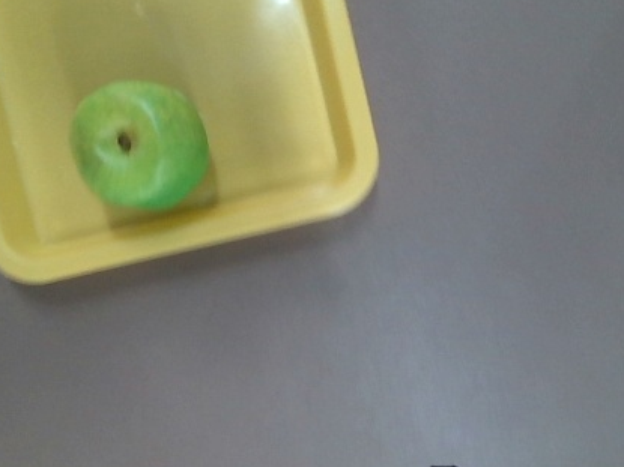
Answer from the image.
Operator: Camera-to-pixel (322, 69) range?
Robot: Approx. 387 millimetres.
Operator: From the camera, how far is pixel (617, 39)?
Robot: Approx. 393 millimetres.
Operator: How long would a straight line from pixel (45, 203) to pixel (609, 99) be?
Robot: Approx. 386 millimetres.
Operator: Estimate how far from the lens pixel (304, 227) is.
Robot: Approx. 395 millimetres.
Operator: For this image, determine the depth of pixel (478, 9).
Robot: Approx. 394 millimetres.
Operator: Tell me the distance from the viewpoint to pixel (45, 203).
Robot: Approx. 397 millimetres.
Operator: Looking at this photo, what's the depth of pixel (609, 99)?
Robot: Approx. 393 millimetres.
